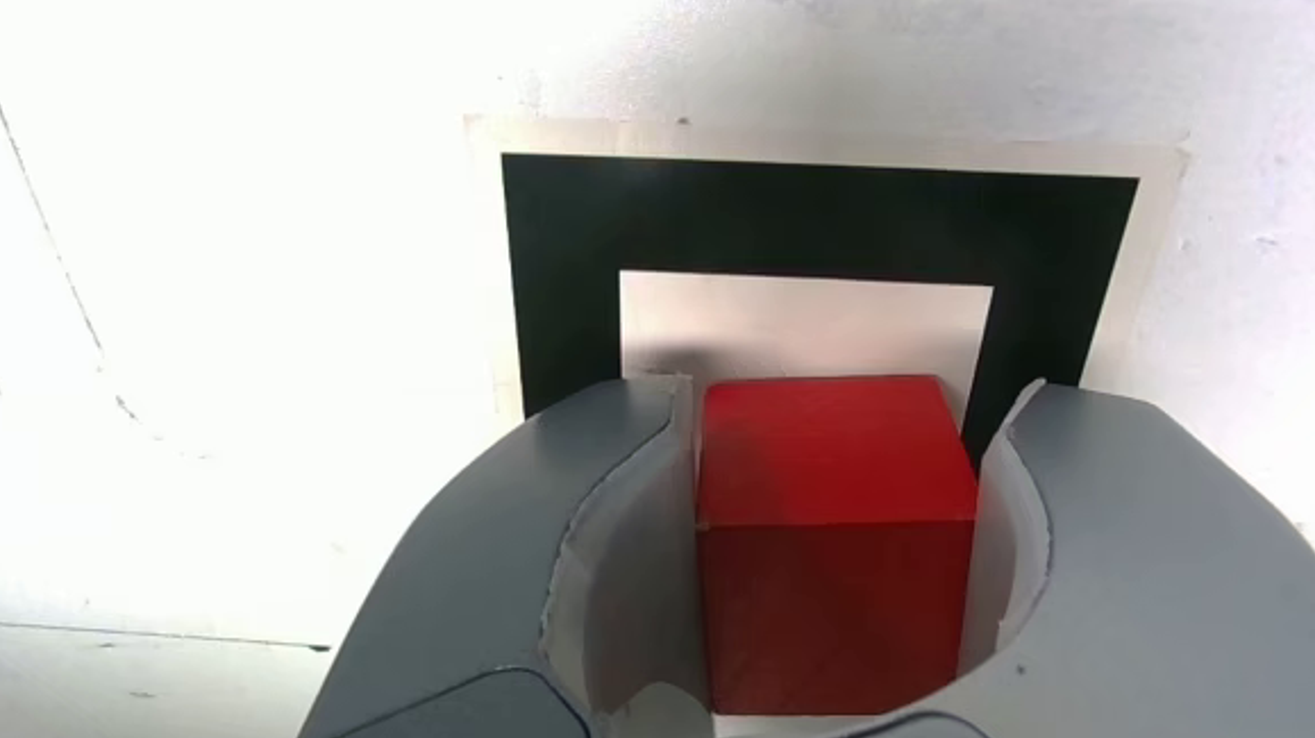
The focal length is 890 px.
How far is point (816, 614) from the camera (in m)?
0.126
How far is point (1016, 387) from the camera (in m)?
0.154
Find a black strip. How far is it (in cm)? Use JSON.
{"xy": [589, 219], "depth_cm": 14.2}
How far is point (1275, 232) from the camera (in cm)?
13.6
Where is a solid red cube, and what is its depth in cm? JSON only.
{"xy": [836, 484], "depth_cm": 12.6}
